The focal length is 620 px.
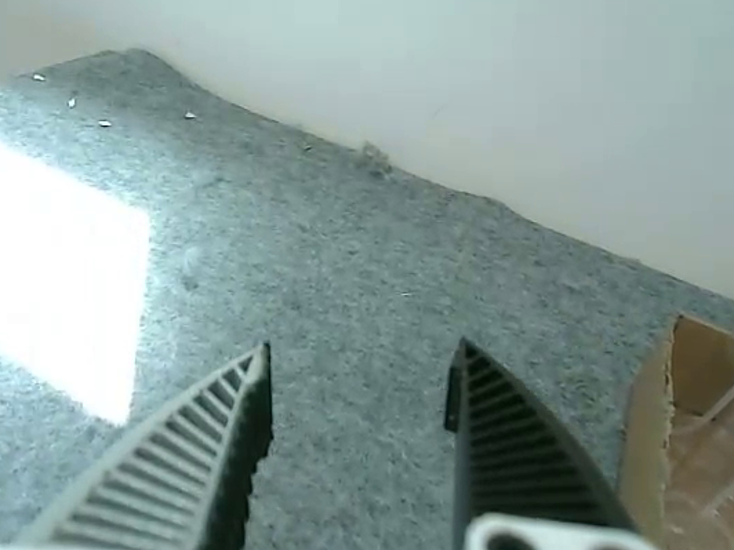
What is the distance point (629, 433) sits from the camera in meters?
0.322

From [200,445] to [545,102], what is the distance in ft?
1.352

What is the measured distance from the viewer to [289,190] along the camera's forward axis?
45.7cm

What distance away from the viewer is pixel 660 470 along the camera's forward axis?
0.249 metres

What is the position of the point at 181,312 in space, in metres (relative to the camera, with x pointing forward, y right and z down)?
(0.334, -0.101, 0.020)

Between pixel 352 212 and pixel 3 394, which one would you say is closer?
pixel 3 394

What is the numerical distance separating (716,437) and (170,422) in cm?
32.1

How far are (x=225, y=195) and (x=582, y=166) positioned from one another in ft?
0.854

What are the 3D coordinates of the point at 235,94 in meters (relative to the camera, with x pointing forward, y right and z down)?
(0.558, -0.120, -0.165)

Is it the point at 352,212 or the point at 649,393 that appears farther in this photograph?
the point at 352,212

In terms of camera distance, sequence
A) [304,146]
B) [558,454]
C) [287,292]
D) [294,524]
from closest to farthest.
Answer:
[558,454] < [294,524] < [287,292] < [304,146]

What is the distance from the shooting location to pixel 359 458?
11.17 inches

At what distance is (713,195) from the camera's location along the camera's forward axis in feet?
1.435

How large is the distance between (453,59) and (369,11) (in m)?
0.074

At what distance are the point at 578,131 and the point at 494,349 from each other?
188 mm

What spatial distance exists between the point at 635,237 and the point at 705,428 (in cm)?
17.5

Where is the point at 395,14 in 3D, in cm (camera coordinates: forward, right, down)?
(46.1, 2.1, -19.4)

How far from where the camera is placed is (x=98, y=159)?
0.438 m

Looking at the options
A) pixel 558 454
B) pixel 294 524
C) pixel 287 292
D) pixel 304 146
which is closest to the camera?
pixel 558 454

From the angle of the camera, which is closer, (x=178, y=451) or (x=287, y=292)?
(x=178, y=451)

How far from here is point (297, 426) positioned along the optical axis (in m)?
0.290

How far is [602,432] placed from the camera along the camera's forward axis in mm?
329

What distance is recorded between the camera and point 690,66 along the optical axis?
40.3cm
